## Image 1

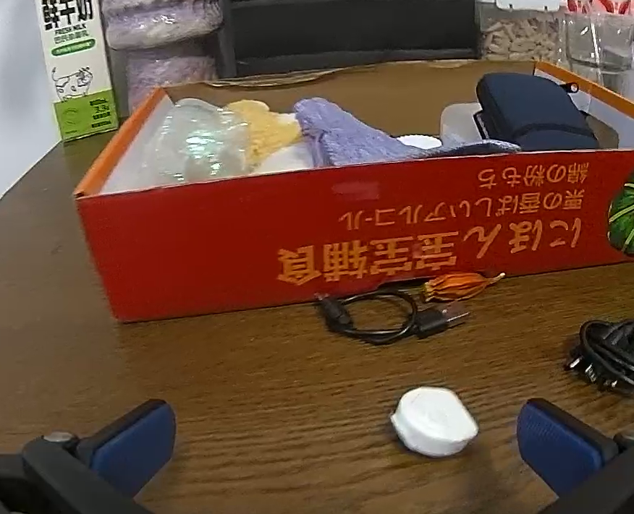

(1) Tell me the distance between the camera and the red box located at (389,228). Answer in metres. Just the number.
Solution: 0.248
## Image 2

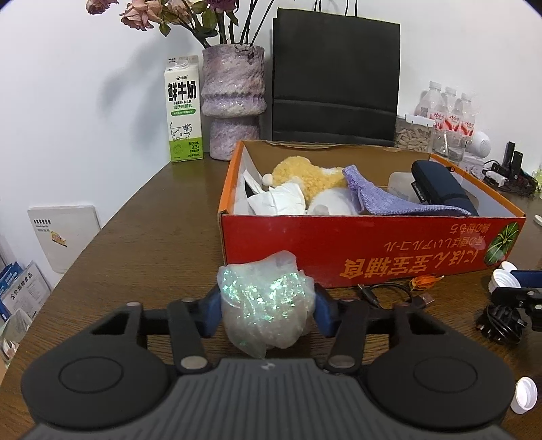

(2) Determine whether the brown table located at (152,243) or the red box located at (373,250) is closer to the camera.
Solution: red box
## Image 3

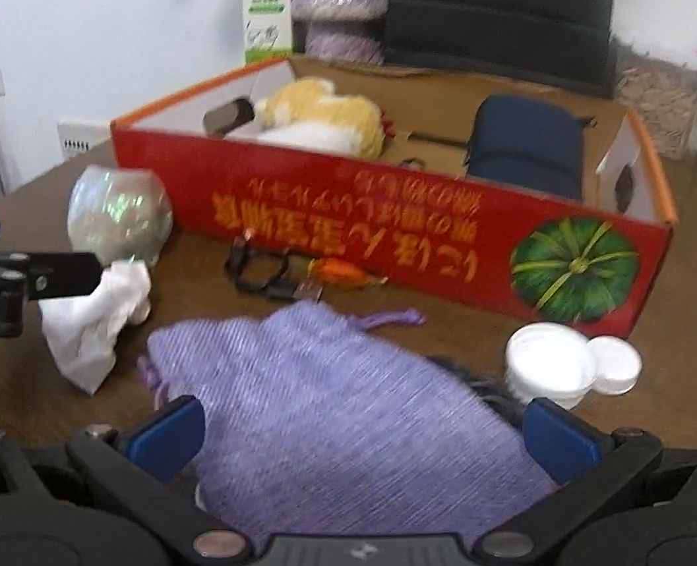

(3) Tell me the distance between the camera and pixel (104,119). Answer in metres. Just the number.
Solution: 1.043
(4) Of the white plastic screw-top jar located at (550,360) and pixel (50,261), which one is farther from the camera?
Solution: white plastic screw-top jar located at (550,360)
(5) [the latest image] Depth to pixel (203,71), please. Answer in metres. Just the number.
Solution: 0.835
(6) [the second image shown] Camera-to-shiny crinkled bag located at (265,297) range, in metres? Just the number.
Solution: 0.125
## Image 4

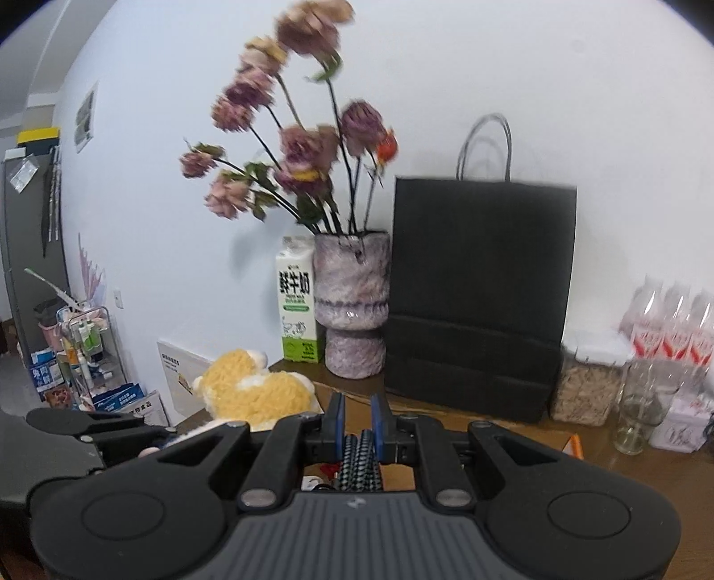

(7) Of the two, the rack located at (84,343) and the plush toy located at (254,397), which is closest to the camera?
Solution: plush toy
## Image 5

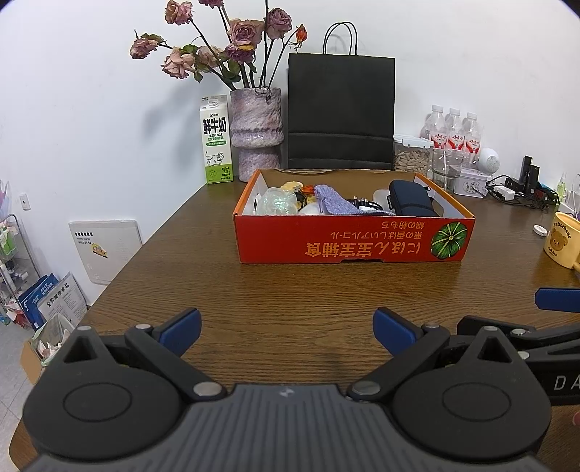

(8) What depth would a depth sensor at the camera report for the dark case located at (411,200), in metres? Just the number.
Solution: 0.388
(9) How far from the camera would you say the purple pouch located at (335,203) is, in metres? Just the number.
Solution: 0.404
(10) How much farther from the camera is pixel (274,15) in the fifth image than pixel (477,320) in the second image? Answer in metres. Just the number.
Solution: 0.263
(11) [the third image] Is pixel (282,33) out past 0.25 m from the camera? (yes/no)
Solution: yes
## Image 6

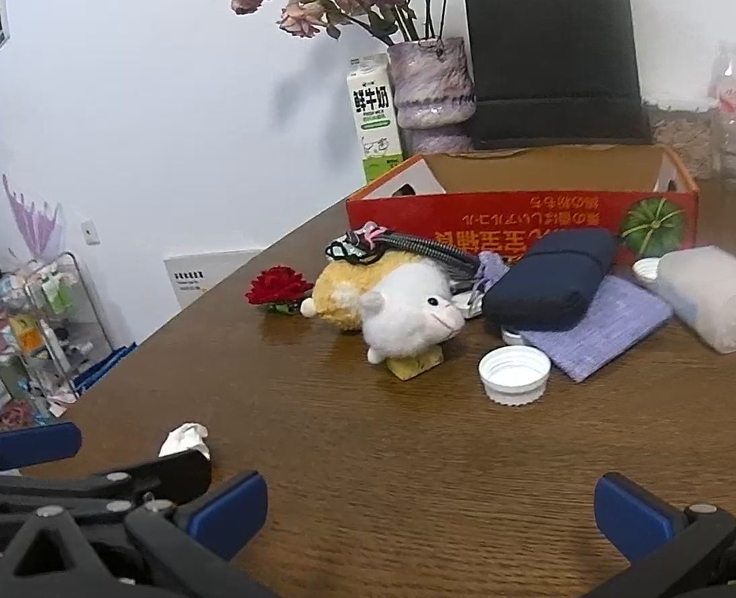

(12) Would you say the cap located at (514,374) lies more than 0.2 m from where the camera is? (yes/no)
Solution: yes
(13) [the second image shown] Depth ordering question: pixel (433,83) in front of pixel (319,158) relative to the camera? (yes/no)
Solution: no
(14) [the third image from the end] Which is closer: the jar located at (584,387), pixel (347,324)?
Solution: jar located at (584,387)
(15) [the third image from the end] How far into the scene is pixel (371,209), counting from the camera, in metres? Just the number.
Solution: 0.578
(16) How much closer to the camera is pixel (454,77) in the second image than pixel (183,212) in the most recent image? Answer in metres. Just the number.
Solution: 0.861
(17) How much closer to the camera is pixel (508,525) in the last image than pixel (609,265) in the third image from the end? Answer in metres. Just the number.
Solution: 0.206
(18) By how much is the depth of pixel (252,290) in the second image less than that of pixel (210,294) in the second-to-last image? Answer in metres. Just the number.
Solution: 0.185
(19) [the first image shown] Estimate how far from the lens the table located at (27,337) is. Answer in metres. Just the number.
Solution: 0.264
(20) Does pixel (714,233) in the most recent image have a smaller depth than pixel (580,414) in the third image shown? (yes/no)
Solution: no
